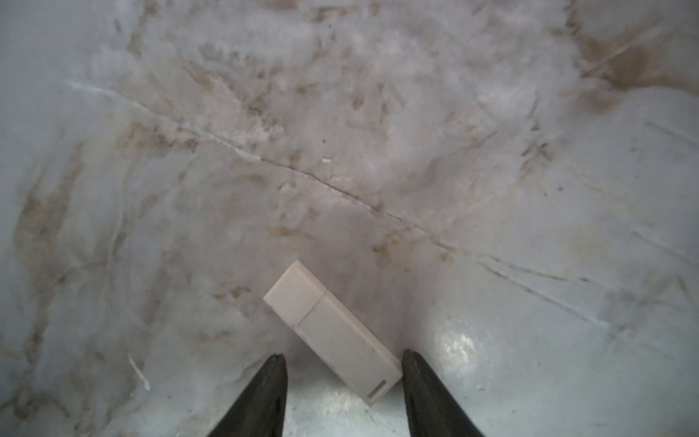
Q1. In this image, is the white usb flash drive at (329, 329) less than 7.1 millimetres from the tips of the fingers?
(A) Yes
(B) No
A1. B

